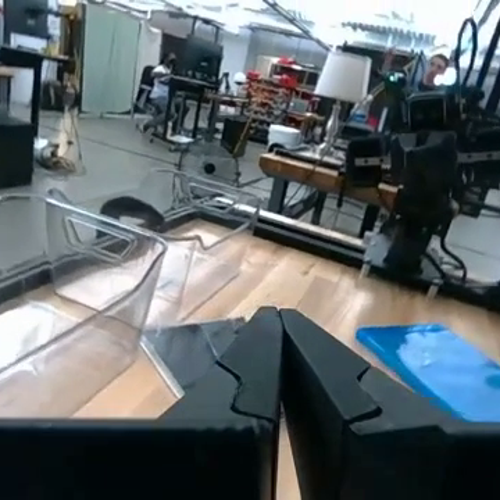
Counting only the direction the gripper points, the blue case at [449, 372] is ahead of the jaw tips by 31 centimetres.
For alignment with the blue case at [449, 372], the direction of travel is right.
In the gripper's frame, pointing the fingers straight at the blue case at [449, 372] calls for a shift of 21 centimetres to the right and 23 centimetres down.
